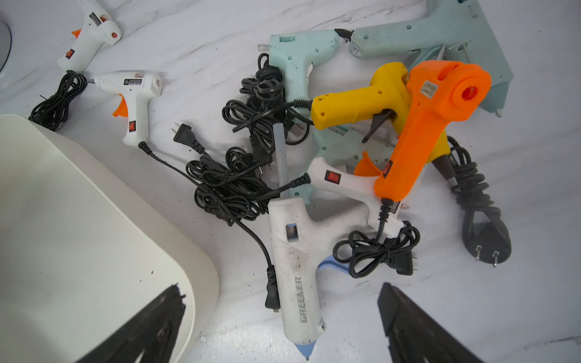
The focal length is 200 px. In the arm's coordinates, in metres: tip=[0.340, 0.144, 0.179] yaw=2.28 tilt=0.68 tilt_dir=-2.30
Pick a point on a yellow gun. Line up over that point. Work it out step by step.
Yellow gun: at (355, 106)
Spot straight below the gripper: (296, 260)
Offset right in the picture: about 0.063 m
Offset up in the picture: about 0.147 m
Picture right, in the arm's axes = (cos(yaw), sin(yaw)) = (cos(2.28), sin(2.28)) = (-0.651, 0.759)
Picture up, in the arm's axes = (-sin(yaw), cos(yaw)) = (-0.759, -0.651)
Move = offset right * picture right + offset up * picture up = 0.063 * (-0.651, 0.759) + 0.147 * (-0.759, -0.651) = (-0.153, -0.048) m
Goal = tip + move = (0.340, 0.144) + (-0.153, -0.048) = (0.187, 0.096) m
Length of the move = sqrt((-0.153)^2 + (-0.048)^2) = 0.160 m
Lined up before the move (within 0.02 m)? 0.160 >= 0.02, so no
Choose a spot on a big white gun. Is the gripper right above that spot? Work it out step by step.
Big white gun: at (295, 273)
Spot straight below the gripper: (296, 260)
Offset right in the picture: about -0.001 m
Offset up in the picture: about -0.011 m
Picture right, in the arm's axes = (cos(yaw), sin(yaw)) = (cos(2.28), sin(2.28)) = (-0.651, 0.759)
Picture up, in the arm's axes = (-sin(yaw), cos(yaw)) = (-0.759, -0.651)
Move = offset right * picture right + offset up * picture up = -0.001 * (-0.651, 0.759) + (-0.011) * (-0.759, -0.651) = (0.009, 0.006) m
Goal = tip + move = (0.340, 0.144) + (0.009, 0.006) = (0.349, 0.150) m
Length of the move = sqrt(0.009^2 + 0.006^2) = 0.011 m
Lined up (within 0.02 m)? 0.011 < 0.02, so yes
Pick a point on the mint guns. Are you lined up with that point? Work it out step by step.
Mint guns: at (299, 60)
Spot straight below the gripper: (296, 260)
Offset right in the picture: about 0.004 m
Offset up in the picture: about 0.222 m
Picture right, in the arm's axes = (cos(yaw), sin(yaw)) = (cos(2.28), sin(2.28)) = (-0.651, 0.759)
Picture up, in the arm's axes = (-sin(yaw), cos(yaw)) = (-0.759, -0.651)
Move = offset right * picture right + offset up * picture up = 0.004 * (-0.651, 0.759) + 0.222 * (-0.759, -0.651) = (-0.171, -0.141) m
Goal = tip + move = (0.340, 0.144) + (-0.171, -0.141) = (0.169, 0.003) m
Length of the move = sqrt((-0.171)^2 + (-0.141)^2) = 0.222 m
Lined up (within 0.02 m)? 0.222 >= 0.02, so no
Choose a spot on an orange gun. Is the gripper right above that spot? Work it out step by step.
Orange gun: at (418, 125)
Spot straight below the gripper: (296, 260)
Offset right in the picture: about 0.102 m
Offset up in the picture: about 0.106 m
Picture right, in the arm's axes = (cos(yaw), sin(yaw)) = (cos(2.28), sin(2.28)) = (-0.651, 0.759)
Picture up, in the arm's axes = (-sin(yaw), cos(yaw)) = (-0.759, -0.651)
Move = offset right * picture right + offset up * picture up = 0.102 * (-0.651, 0.759) + 0.106 * (-0.759, -0.651) = (-0.147, 0.008) m
Goal = tip + move = (0.340, 0.144) + (-0.147, 0.008) = (0.193, 0.152) m
Length of the move = sqrt((-0.147)^2 + 0.008^2) = 0.147 m
Lined up (within 0.02 m)? 0.147 >= 0.02, so no
